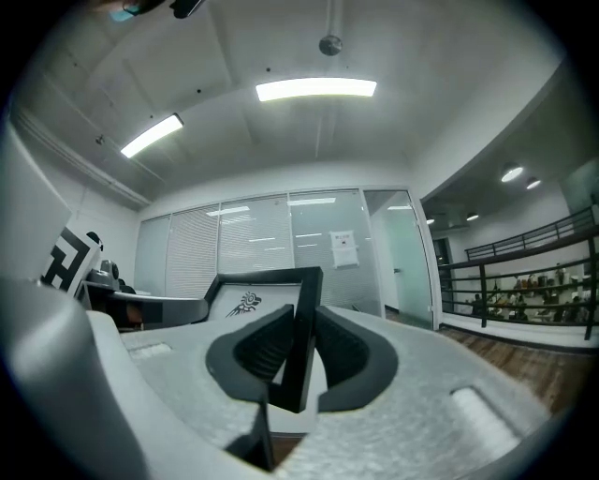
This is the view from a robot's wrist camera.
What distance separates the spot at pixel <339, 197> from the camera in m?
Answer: Around 2.10 meters.
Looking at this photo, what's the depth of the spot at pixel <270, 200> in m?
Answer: Around 2.13 meters.
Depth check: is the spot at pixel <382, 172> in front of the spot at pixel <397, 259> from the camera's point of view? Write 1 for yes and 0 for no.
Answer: 1
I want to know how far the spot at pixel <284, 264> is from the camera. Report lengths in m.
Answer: Around 1.89 meters.
